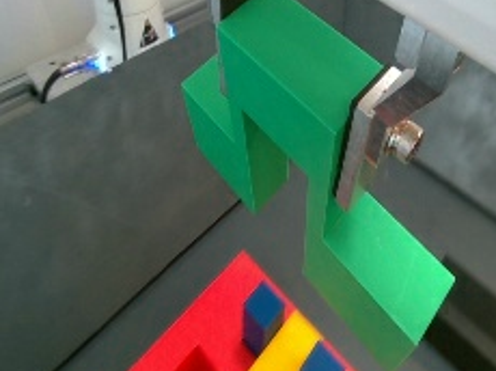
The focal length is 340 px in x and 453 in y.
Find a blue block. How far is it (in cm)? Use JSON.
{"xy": [264, 309], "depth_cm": 32.1}
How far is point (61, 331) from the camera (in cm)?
38.9
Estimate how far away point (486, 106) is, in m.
0.562
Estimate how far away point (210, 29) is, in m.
0.511
